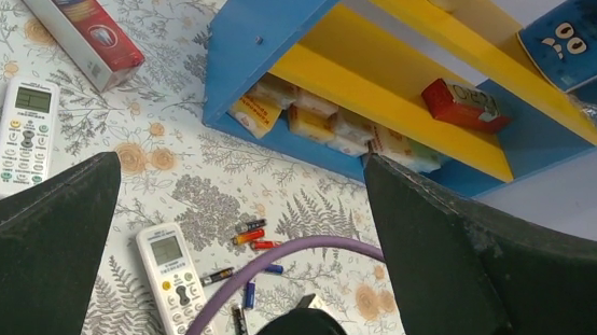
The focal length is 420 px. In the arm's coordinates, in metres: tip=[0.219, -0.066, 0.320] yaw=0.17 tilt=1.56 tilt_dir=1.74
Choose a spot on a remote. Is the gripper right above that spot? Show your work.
Remote: at (22, 161)
Where the gripper would land: (32, 325)
Error right in the picture ≈ -0.054 m
Error up in the picture ≈ 0.127 m
Picture right, in the arm's axes = (cos(yaw), sin(yaw)) = (cos(0.17), sin(0.17)) = (0.986, 0.169)
Picture up, in the arm's axes = (-sin(yaw), cos(yaw)) = (-0.169, 0.986)
Move = error right × picture right + error up × picture up = -0.054 × (0.986, 0.169) + 0.127 × (-0.169, 0.986) = (-0.075, 0.116) m
Goal = tip + move = (0.219, -0.066) + (-0.075, 0.116) = (0.144, 0.050) m
Distance to move = √((-0.075)² + 0.116²) = 0.138 m
Lined up (within 0.02 m)? 0.138 ≥ 0.02, so no
